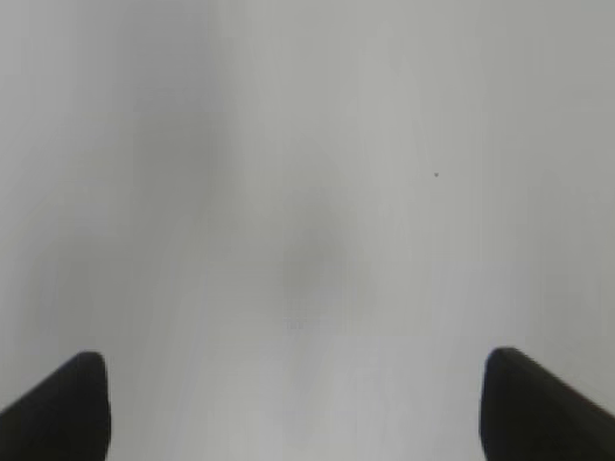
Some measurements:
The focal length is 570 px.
The camera sees the spot at (509, 248) at a depth of 28.9 cm.
Along the camera's viewing axis, the spot at (316, 398) is 27.4 cm out.
Measured from the camera, the spot at (306, 349) is 27.8 cm away.
The camera is separated from the spot at (96, 119) by 29.8 cm.
A straight line from the spot at (191, 197) to the spot at (306, 349) would be 9.5 cm long.
